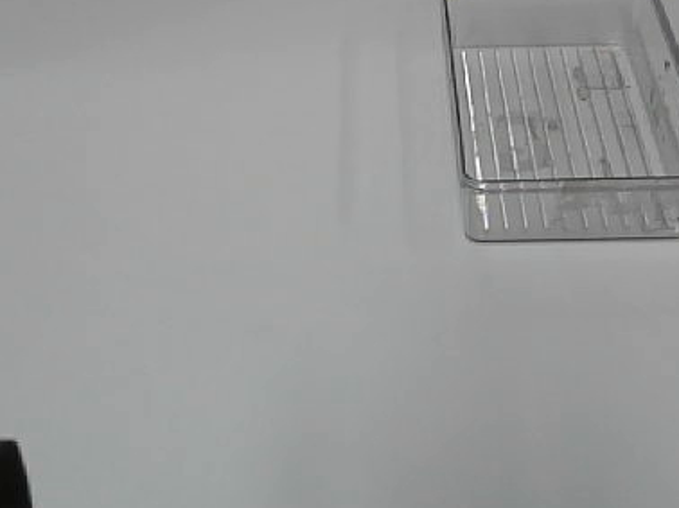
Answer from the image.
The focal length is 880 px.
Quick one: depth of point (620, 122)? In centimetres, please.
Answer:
53.7 centimetres
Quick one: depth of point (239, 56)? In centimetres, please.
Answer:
59.2 centimetres
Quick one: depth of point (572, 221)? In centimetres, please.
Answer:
46.9 centimetres
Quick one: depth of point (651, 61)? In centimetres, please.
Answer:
53.2 centimetres
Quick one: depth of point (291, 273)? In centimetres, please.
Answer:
46.8 centimetres
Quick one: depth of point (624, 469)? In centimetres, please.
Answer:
38.6 centimetres
